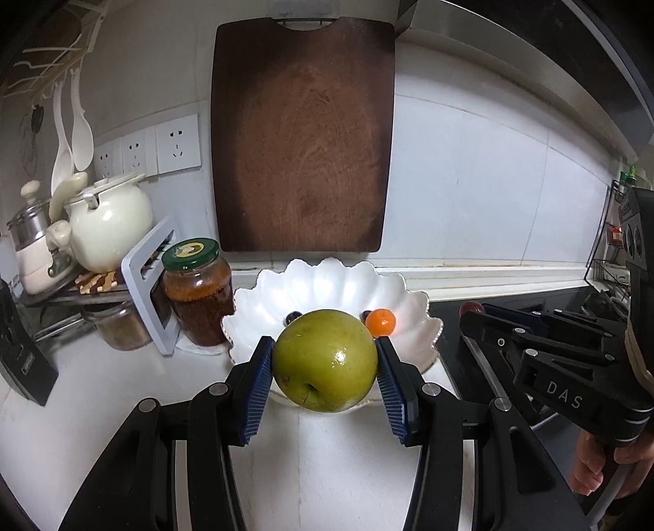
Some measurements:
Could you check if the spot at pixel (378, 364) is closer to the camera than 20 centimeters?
Yes.

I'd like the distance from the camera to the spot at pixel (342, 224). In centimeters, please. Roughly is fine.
In this image, the depth of the spot at pixel (342, 224) is roughly 39 centimeters.

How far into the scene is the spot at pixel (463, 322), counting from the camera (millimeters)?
The spot at pixel (463, 322) appears at a camera distance of 155 millimeters.

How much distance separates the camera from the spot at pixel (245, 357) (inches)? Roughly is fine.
Measured from the camera, the spot at pixel (245, 357) is 11 inches away.

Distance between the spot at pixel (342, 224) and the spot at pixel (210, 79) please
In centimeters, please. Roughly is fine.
From the spot at pixel (342, 224) to the spot at pixel (210, 79) it is 32 centimeters.

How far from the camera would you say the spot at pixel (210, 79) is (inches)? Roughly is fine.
From the lens, the spot at pixel (210, 79) is about 11 inches away.

